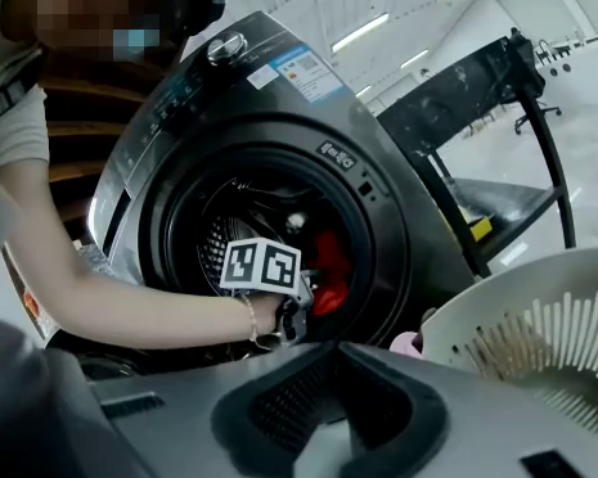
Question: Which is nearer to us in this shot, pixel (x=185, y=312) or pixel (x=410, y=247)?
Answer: Pixel (x=185, y=312)

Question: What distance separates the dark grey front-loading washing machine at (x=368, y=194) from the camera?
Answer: 10.9 inches

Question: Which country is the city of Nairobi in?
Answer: Kenya

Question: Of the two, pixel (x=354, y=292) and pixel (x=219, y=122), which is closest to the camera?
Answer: Pixel (x=219, y=122)

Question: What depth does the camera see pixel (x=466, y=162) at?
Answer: 68.8 inches

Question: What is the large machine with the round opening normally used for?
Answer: Washing clothes

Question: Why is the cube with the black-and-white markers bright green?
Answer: It isn't green; it's white with black patterns.

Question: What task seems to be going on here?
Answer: Someone is reaching a hand-held device into a washing machine, apparently to load or unload laundry.

